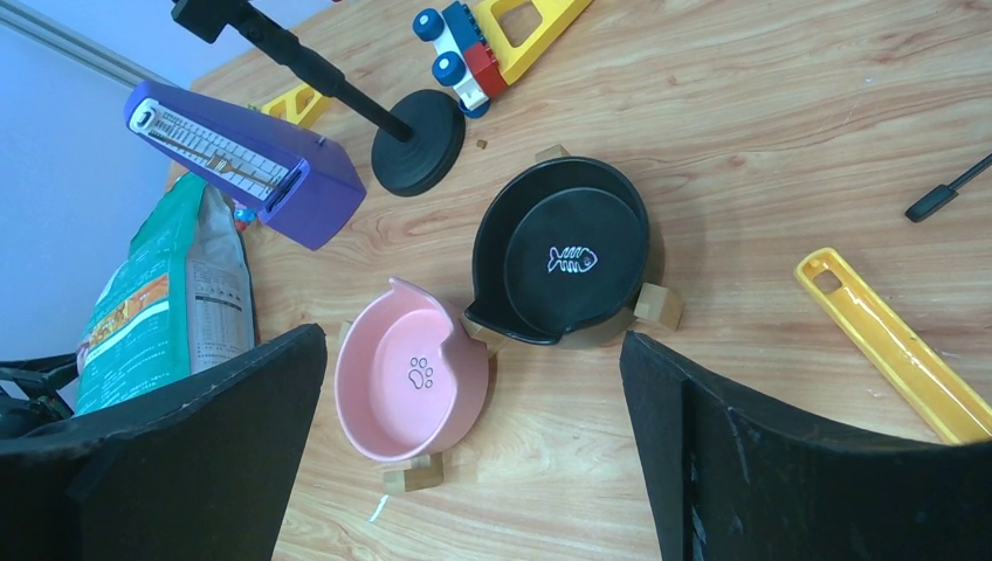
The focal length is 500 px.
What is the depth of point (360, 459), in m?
0.44
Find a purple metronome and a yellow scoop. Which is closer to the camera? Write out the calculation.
Purple metronome: pixel (270, 163), depth: about 47.1 cm
Yellow scoop: pixel (952, 408), depth: about 23.1 cm
Compare the depths: 23.1 < 47.1
Closer to the camera: yellow scoop
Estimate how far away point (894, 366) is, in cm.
24.9
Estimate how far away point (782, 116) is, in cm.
32.0
